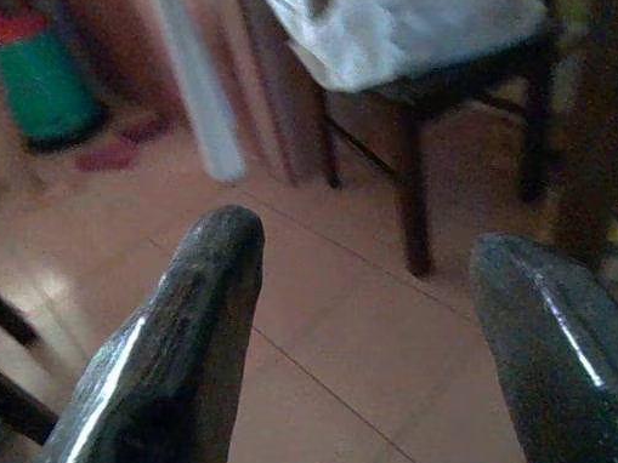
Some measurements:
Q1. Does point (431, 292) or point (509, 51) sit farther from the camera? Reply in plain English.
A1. Depth comparison of point (431, 292) and point (509, 51): the farther is point (431, 292).

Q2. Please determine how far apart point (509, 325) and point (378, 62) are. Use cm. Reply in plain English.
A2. The distance of point (509, 325) from point (378, 62) is about 75.7cm.

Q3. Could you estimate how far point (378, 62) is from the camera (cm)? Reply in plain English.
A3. The distance between the camera and point (378, 62) comes out to 77.9cm.

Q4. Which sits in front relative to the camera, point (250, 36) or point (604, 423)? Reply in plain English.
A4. Between point (604, 423) and point (250, 36), the nearer to the camera turns out to be point (604, 423).

